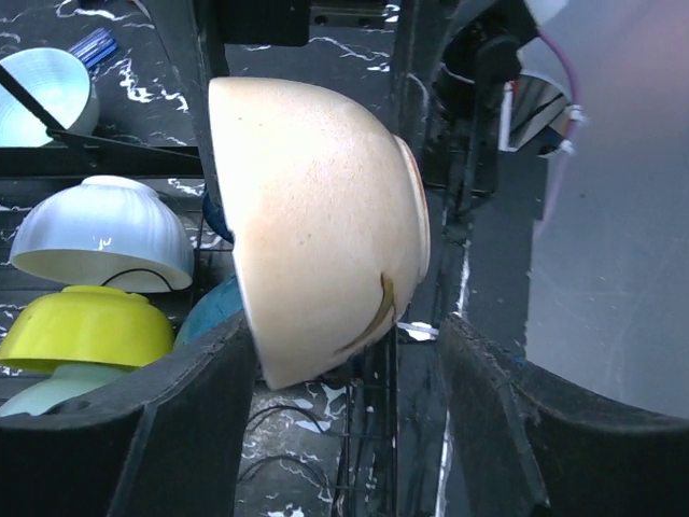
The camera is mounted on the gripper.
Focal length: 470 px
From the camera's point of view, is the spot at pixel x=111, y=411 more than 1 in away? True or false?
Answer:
True.
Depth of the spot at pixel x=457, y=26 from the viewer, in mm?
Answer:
322 mm.
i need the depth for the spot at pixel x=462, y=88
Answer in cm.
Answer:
40.1 cm.
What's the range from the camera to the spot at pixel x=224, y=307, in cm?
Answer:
27.2 cm.
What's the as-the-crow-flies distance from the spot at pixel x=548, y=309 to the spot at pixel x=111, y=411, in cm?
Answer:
37.0 cm.
